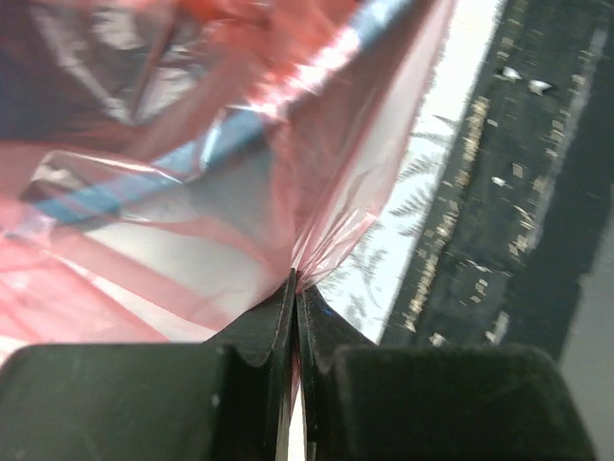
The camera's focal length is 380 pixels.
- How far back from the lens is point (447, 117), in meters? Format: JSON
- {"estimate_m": 0.33}
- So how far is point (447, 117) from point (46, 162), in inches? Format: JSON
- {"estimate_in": 15}
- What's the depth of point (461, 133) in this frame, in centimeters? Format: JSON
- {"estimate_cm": 34}
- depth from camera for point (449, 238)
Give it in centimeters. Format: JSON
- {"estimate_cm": 33}
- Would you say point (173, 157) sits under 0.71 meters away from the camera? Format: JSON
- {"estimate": true}
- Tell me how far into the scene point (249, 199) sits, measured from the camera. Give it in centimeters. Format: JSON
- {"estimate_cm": 34}
